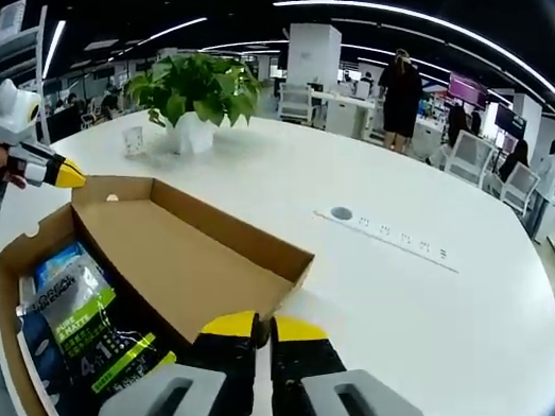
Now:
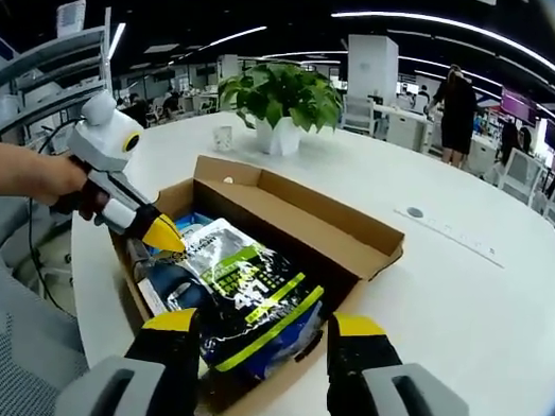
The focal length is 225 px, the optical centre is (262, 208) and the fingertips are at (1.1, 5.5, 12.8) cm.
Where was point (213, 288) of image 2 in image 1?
[64, 348]
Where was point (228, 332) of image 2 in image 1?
[78, 399]
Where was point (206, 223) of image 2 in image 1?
[74, 260]
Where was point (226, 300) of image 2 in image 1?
[74, 364]
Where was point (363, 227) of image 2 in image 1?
[263, 248]
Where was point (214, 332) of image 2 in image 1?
[67, 399]
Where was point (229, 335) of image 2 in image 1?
[80, 402]
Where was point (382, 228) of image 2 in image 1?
[286, 249]
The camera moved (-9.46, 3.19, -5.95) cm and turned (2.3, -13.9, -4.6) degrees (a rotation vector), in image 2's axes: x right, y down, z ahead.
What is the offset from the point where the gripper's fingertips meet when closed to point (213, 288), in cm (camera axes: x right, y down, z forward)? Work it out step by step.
Same point in image 1: (64, 348)
Lens distortion: too large to triangulate
Depth: about 18.8 cm
Right of the camera: about -4.3 cm
Down from the camera: about 7.1 cm
Offset = (right, down, depth) - fingertips = (-4.3, 7.1, 18.8) - (1.1, 5.5, 12.8) = (-5.4, 1.6, 6.0) cm
Between the fingers? no
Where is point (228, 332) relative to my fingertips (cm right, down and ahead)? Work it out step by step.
Same point in image 1: (78, 399)
Lens distortion: too large to triangulate
Depth: about 15.4 cm
Right of the camera: about -2.6 cm
Down from the camera: about 9.7 cm
Offset = (right, down, depth) - fingertips = (-2.6, 9.7, 15.4) - (1.1, 5.5, 12.8) = (-3.7, 4.2, 2.6) cm
Between the fingers? no
